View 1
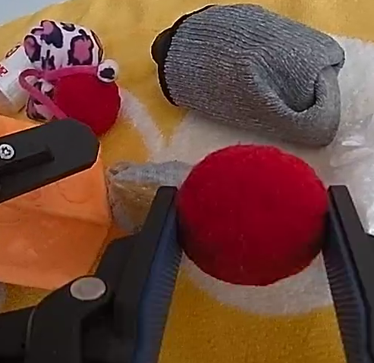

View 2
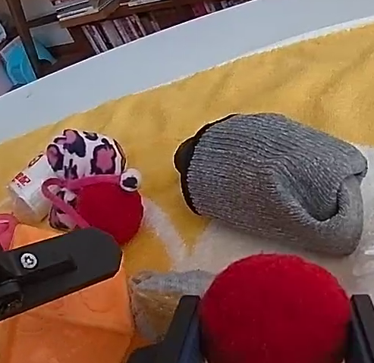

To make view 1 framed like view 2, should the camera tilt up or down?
up

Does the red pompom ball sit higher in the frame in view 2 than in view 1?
no

